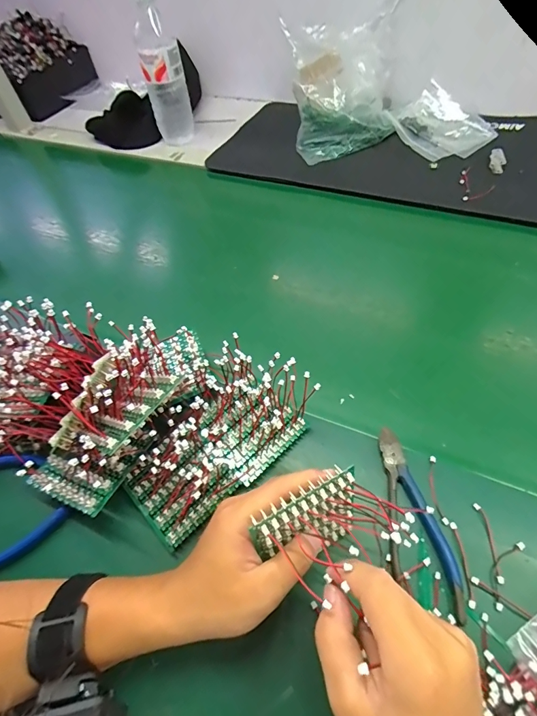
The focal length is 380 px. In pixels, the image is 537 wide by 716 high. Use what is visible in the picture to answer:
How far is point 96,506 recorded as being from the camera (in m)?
0.32

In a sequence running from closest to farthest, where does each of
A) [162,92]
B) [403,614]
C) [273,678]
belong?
[403,614] → [273,678] → [162,92]

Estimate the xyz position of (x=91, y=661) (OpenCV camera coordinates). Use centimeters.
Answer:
(-11.3, 19.4, 24.4)

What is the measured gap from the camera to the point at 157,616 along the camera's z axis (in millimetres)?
245

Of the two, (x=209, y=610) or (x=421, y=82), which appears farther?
(x=421, y=82)

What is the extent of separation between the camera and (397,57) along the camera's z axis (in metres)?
0.70

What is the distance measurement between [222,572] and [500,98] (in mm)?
902

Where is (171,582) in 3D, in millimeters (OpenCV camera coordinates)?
(-66, 152, 258)

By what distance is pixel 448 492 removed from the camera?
0.32 m

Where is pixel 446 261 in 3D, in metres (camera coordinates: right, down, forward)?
(0.230, -0.125, 0.494)

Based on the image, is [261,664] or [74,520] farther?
[74,520]

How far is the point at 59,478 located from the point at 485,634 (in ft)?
1.17

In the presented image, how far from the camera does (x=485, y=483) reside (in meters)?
0.33

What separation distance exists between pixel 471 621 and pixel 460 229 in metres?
0.44

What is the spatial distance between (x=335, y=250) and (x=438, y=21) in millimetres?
492

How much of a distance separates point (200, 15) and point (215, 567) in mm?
984

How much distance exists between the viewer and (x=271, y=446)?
0.35 meters

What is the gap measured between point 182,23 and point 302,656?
1.01m

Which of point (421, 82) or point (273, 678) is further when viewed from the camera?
point (421, 82)

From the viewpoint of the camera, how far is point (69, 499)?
1.069ft

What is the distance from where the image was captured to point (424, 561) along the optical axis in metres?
0.29

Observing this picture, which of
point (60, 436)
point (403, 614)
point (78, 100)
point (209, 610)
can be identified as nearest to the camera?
point (403, 614)

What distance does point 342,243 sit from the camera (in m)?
0.53
